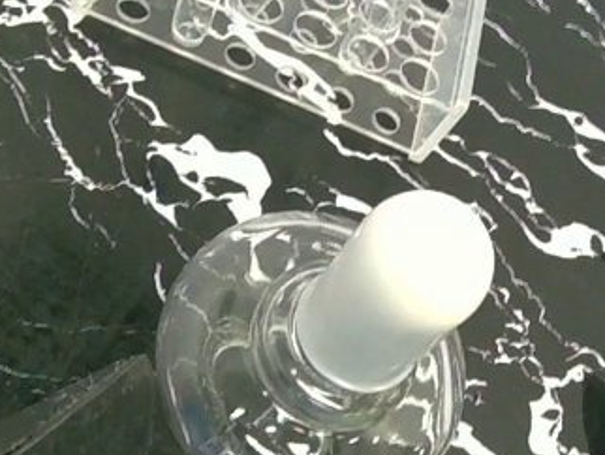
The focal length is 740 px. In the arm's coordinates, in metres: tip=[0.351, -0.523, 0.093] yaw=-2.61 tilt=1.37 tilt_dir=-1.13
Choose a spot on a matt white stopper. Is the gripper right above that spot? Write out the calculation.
Matt white stopper: at (397, 286)
Where the gripper would land: (370, 387)
Error right in the picture ≈ -0.007 m (measured in the arm's xy plane; from this camera angle, the point appears right of the landing spot)
Error up in the picture ≈ 0.008 m
Picture right, in the arm's axes = (cos(yaw), sin(yaw)) = (cos(-2.61), sin(-2.61)) = (-0.862, -0.507)
Picture up, in the arm's axes = (-sin(yaw), cos(yaw)) = (0.507, -0.862)
Move = error right · picture right + error up · picture up = -0.007 · (-0.862, -0.507) + 0.008 · (0.507, -0.862) = (0.010, -0.003) m
Goal = tip + move = (0.351, -0.523) + (0.010, -0.003) = (0.361, -0.526) m
Distance to move = √(0.010² + (-0.003)²) = 0.010 m
Lined up (within 0.02 m)? 0.010 < 0.02, so yes
